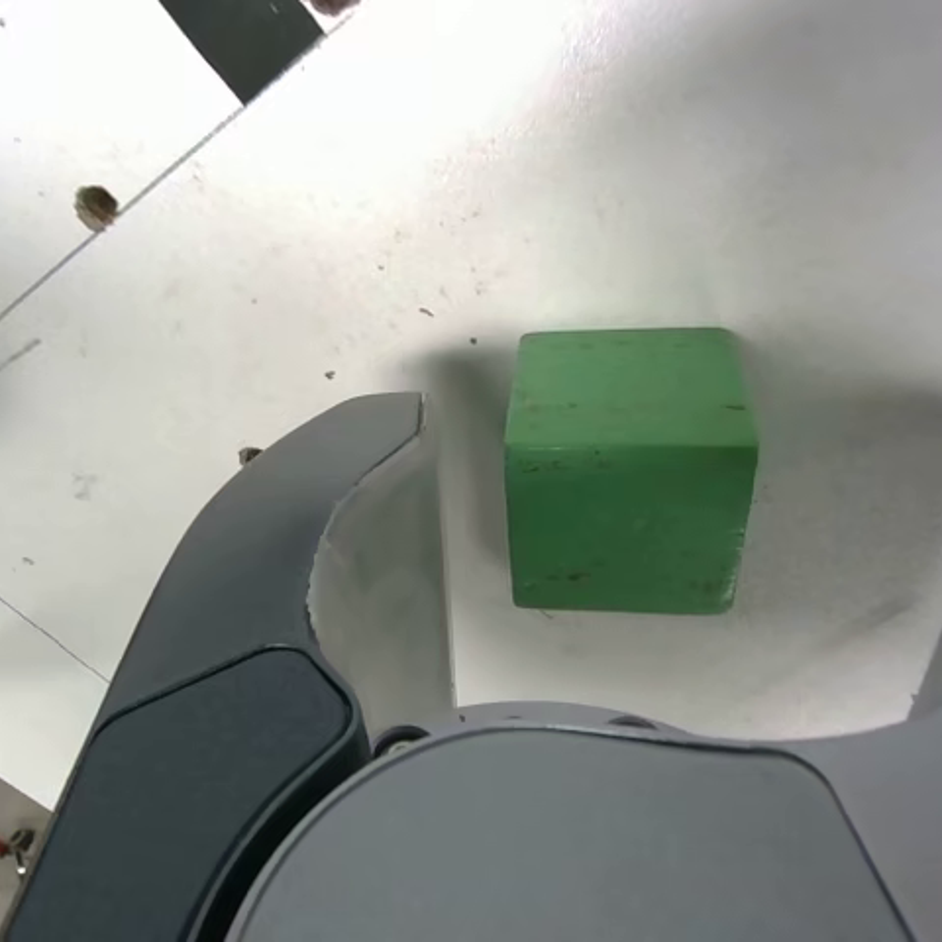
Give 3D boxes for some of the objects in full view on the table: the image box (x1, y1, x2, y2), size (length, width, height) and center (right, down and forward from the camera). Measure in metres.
1. green wooden cube: [504, 328, 758, 614], [0.039, 0.035, 0.045], [0.028, -0.003, 0.145] m

